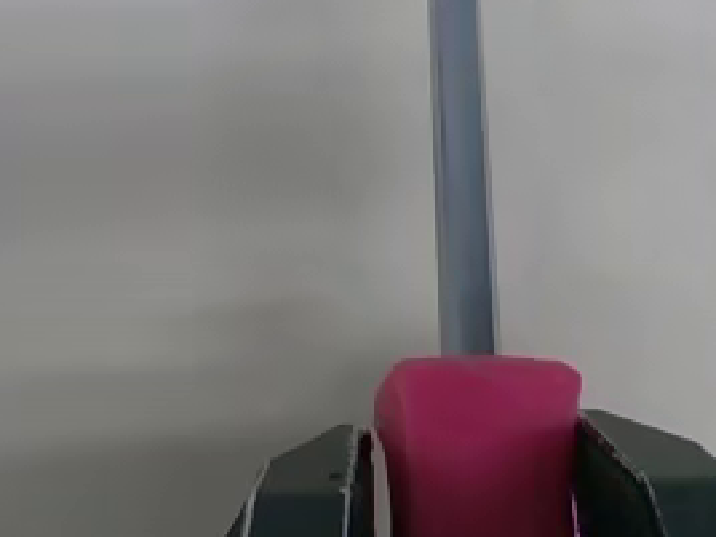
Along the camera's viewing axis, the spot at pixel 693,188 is 0.137 m out.
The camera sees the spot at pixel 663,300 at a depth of 0.129 m.
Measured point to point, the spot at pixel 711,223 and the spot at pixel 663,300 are 0.014 m apart.
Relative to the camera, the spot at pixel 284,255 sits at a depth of 0.134 m.
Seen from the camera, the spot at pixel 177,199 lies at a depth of 0.139 m.
